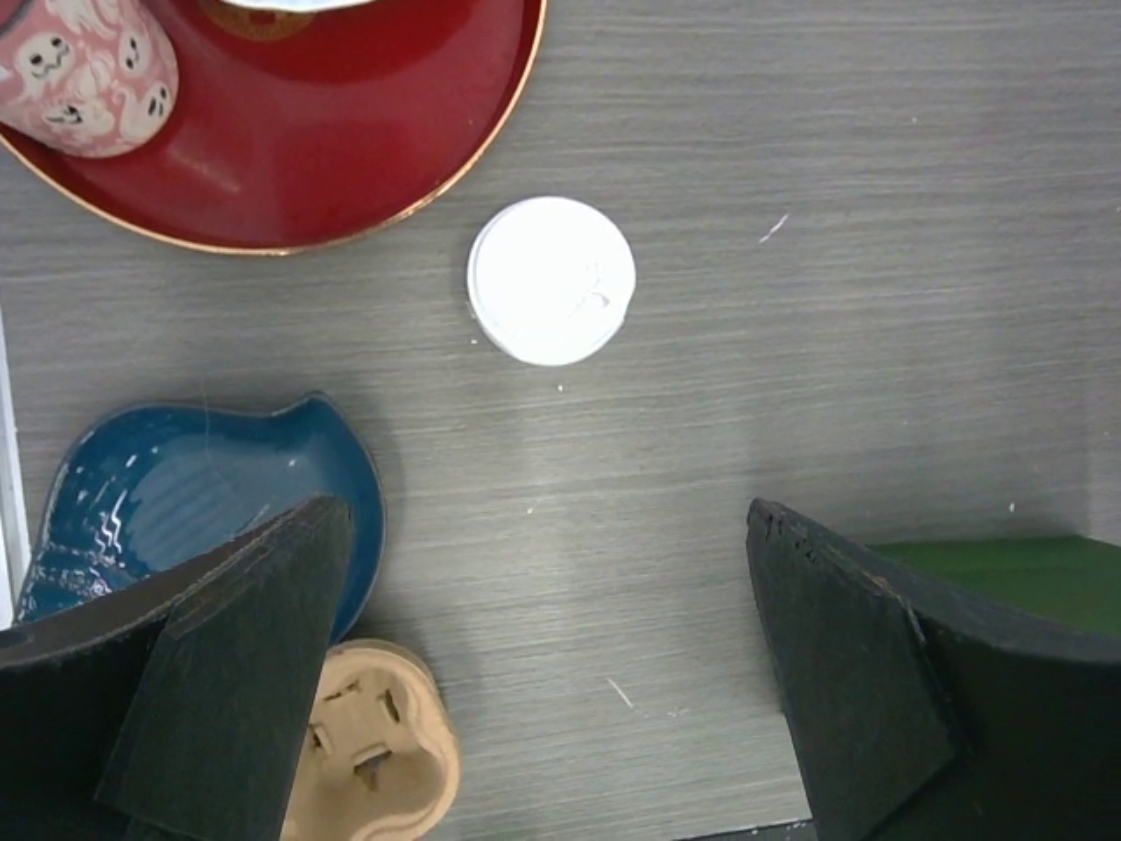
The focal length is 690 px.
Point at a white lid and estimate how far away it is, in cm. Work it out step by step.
Pixel: (550, 270)
Edges: (491, 339), (609, 221)
Size in the image = √((609 - 491)² + (339 - 221)²) = 167 px
True size ≈ 8.9 cm
Depth = focal length · true size / size in the image = 690 · 8.9 / 167 = 36.8 cm
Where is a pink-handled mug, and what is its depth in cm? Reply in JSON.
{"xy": [88, 65], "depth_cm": 28.2}
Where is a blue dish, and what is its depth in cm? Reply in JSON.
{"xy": [162, 482], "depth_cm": 34.7}
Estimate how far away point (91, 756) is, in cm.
6.7
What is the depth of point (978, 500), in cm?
43.9
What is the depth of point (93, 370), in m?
0.362
